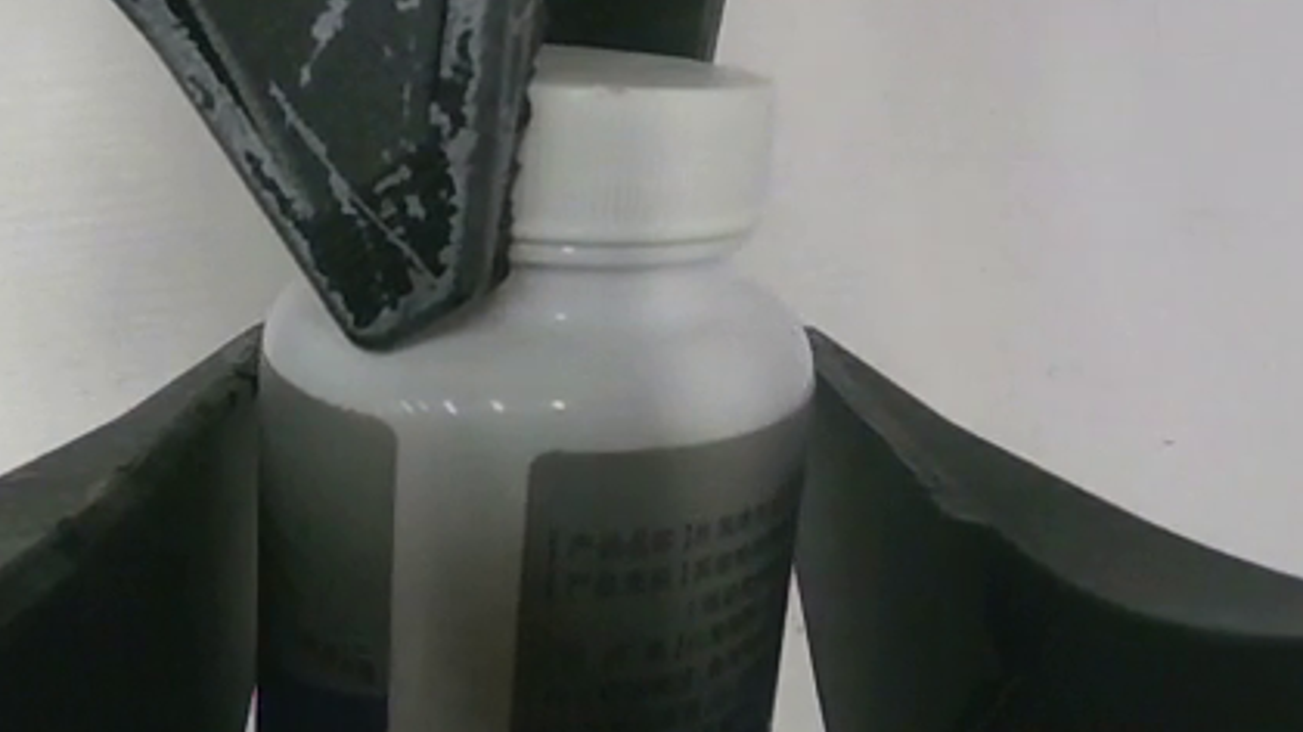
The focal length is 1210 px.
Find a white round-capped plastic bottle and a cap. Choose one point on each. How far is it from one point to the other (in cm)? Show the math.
White round-capped plastic bottle: at (532, 510), depth ~ 9.0 cm
Cap: at (643, 147), depth ~ 9.0 cm
Difference in the image plane ~ 2.8 cm
Depth difference = 9.0 - 9.0 = 0.0 cm
Distance = sqrt(difference in the image plane**2 + depth difference**2) = sqrt(2.8**2 + 0.0**2) = 2.8 cm
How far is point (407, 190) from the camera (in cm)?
8.7
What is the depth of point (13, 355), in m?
0.29
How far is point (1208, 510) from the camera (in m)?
0.35
